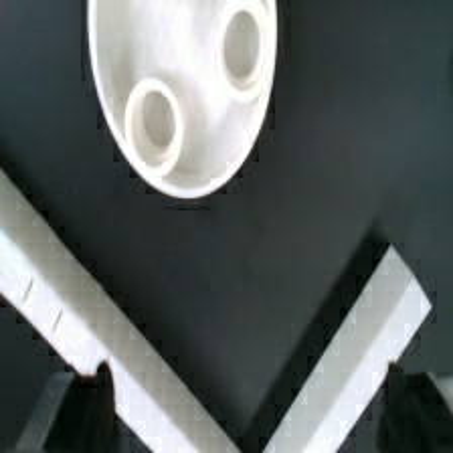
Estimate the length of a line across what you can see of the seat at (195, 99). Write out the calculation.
Physical size: about 9.4 cm
Edge pixels: (100, 99), (267, 99)
Apparent size = 267 - 100 = 167 px
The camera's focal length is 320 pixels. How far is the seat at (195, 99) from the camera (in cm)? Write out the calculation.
Depth = focal length * physical size / apparent size = 320 * 9.4 / 167 = 18.0 cm
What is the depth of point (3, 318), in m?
0.233
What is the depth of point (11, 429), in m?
0.252
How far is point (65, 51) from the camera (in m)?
0.199
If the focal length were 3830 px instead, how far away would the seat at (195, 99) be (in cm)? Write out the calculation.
Depth = focal length * physical size / apparent size = 3830 * 9.4 / 167 = 215.6 cm
